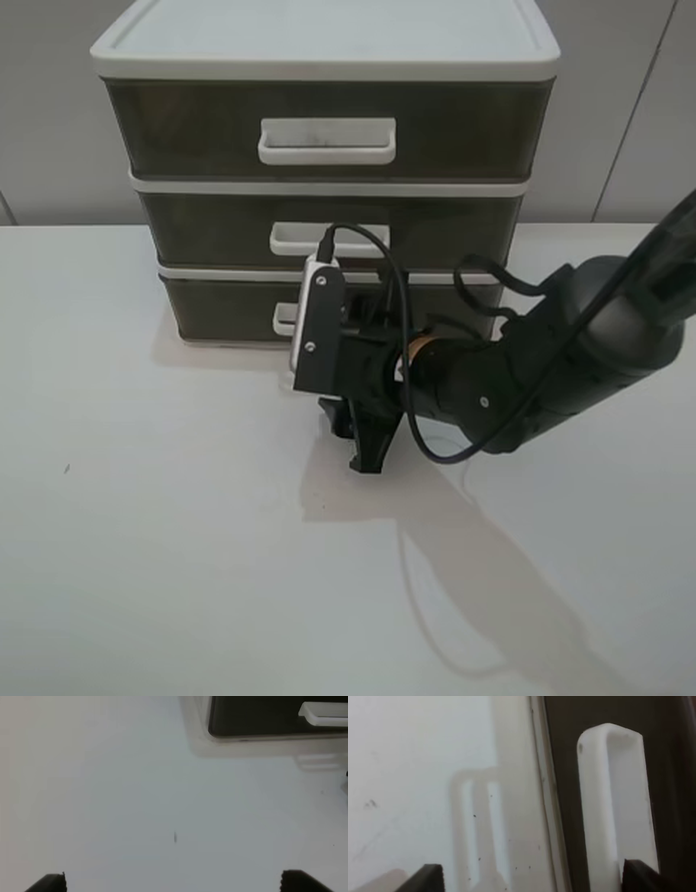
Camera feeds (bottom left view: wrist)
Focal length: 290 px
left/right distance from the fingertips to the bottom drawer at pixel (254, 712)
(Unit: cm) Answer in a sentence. The horizontal offset in the image from the tool tip to the bottom drawer at pixel (254, 712) is 13.1 cm to the right.
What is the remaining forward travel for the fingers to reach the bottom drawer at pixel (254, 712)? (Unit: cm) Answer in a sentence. For the fingertips to be even with the bottom drawer at pixel (254, 712), the arm must advance 31.6 cm.
